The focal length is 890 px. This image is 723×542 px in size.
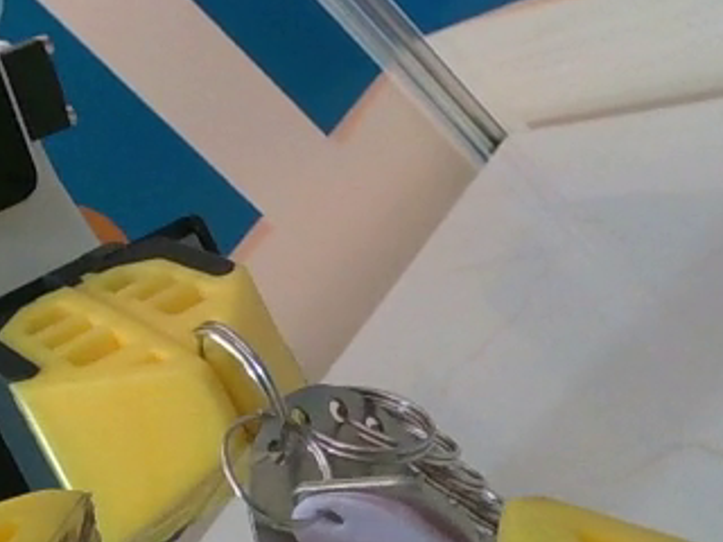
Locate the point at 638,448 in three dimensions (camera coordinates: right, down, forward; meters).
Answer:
(0.154, 0.099, 0.517)

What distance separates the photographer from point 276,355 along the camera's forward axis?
0.547 ft

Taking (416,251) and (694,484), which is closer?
(694,484)

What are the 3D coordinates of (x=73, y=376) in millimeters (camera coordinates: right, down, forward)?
(-49, 18, 148)

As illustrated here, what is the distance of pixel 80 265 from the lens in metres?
0.202

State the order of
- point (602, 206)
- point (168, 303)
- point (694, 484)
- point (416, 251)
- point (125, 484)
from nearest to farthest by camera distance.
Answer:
point (125, 484)
point (168, 303)
point (694, 484)
point (602, 206)
point (416, 251)

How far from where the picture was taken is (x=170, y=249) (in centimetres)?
19.6

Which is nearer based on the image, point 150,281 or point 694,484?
point 150,281

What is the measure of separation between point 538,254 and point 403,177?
0.862 feet

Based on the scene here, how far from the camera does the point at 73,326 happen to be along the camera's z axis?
0.553 ft

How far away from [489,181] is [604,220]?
0.213 m

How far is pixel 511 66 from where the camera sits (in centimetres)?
87.4

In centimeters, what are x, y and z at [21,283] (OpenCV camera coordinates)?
(-8.2, 0.3, 20.8)

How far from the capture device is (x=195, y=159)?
85.2 centimetres

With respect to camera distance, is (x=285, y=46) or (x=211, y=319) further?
(x=285, y=46)

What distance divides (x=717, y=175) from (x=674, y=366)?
0.569 feet

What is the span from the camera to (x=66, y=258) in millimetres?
215

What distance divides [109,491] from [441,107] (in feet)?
2.800

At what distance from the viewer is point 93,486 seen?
14.5 centimetres

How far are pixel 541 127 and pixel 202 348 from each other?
819 millimetres

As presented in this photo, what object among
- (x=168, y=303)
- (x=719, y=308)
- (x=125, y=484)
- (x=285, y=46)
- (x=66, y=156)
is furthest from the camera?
(x=285, y=46)

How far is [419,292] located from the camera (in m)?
0.834
